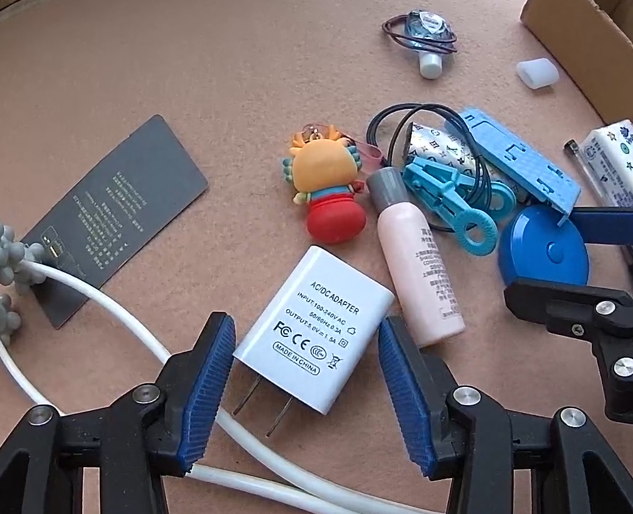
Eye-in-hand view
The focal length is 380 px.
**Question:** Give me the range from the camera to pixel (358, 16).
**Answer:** approx. 20.9 cm

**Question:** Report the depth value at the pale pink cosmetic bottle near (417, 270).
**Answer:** approx. 13.1 cm

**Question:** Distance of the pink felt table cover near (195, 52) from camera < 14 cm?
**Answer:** no

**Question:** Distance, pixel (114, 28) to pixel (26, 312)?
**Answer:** approx. 18.9 cm

